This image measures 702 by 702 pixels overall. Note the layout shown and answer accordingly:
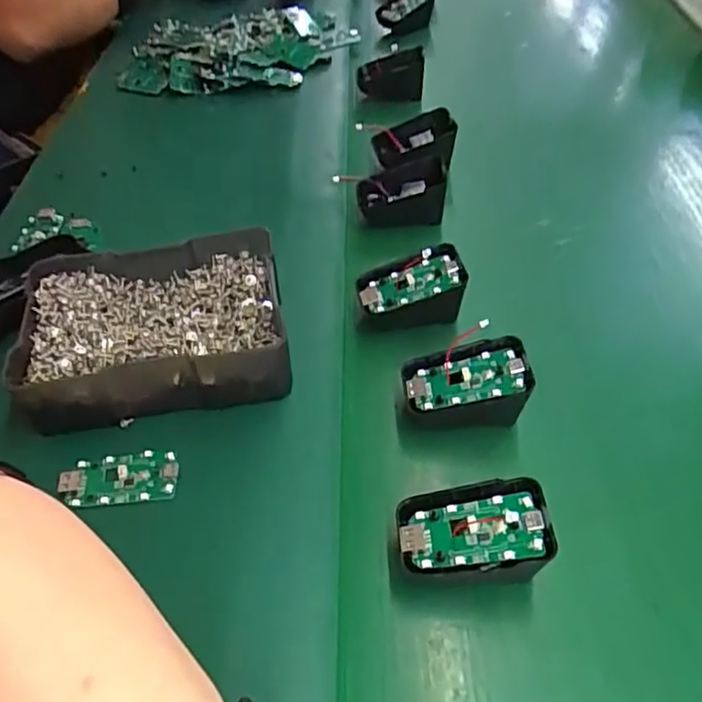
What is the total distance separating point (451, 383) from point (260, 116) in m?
0.41

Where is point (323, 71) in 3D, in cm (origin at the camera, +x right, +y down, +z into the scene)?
(-3.3, -30.7, 70.5)

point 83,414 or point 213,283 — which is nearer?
point 83,414

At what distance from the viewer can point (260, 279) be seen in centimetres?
41.3

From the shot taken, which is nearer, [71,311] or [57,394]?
[57,394]

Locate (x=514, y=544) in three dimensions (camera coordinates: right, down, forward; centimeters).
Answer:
(7.4, 8.9, 28.5)

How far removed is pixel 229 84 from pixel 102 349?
15.68 inches

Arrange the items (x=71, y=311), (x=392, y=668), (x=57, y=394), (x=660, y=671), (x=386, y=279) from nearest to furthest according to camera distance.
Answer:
(x=392, y=668) < (x=57, y=394) < (x=71, y=311) < (x=386, y=279) < (x=660, y=671)

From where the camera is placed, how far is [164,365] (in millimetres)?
337

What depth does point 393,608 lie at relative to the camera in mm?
306

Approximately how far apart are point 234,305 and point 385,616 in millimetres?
211

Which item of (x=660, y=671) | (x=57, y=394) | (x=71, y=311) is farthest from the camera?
(x=660, y=671)

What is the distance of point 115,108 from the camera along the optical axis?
0.66 meters

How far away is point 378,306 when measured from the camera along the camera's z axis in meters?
0.41

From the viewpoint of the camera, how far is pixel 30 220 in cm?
49.9

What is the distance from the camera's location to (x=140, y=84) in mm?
670

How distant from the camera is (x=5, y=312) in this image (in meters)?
0.41

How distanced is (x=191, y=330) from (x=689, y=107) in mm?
693

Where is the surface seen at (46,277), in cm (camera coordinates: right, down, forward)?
(-20.0, -4.8, 39.7)

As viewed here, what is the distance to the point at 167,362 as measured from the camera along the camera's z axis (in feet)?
1.10

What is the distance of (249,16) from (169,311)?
51.6cm

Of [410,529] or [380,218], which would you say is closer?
[410,529]

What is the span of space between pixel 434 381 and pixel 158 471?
6.52 inches
